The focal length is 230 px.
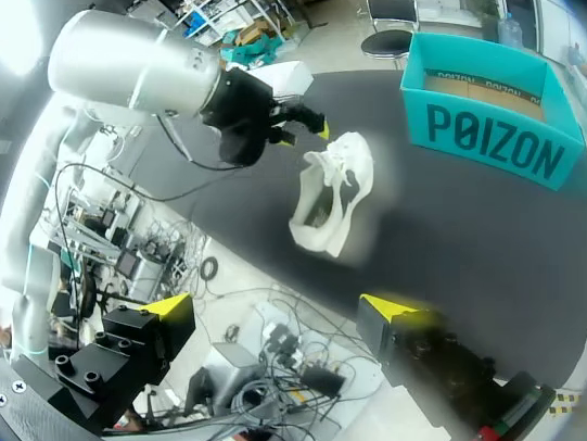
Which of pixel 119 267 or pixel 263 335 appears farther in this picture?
pixel 119 267

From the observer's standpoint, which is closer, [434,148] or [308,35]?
[434,148]

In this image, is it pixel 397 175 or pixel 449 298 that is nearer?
pixel 449 298

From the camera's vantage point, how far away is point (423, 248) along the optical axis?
0.372 meters

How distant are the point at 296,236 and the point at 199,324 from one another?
1.525 meters

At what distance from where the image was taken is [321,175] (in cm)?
41.0

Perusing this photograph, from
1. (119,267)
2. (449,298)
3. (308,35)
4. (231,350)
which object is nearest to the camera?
(449,298)

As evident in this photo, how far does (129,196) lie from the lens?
3.205 m

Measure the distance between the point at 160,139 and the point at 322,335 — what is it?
1591 millimetres

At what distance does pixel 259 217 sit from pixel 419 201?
385 millimetres

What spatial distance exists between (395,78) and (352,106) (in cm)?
18.3

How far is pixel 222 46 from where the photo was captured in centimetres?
300.9

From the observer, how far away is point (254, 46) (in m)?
2.651

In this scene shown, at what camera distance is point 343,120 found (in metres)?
0.585

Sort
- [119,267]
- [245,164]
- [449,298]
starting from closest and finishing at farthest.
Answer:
[245,164], [449,298], [119,267]

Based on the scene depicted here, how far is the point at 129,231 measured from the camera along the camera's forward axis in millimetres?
2132

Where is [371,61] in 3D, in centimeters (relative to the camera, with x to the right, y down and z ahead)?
(82.7, -160.4, 182.7)

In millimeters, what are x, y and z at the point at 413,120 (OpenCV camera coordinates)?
(248, -201, 387)

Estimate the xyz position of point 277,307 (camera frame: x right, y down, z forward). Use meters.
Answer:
(-0.085, 0.478, 1.190)

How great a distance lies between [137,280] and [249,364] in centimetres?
137.2

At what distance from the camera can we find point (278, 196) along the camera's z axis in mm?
586

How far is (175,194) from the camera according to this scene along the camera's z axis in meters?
0.876

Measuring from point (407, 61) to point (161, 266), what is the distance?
220.4 cm
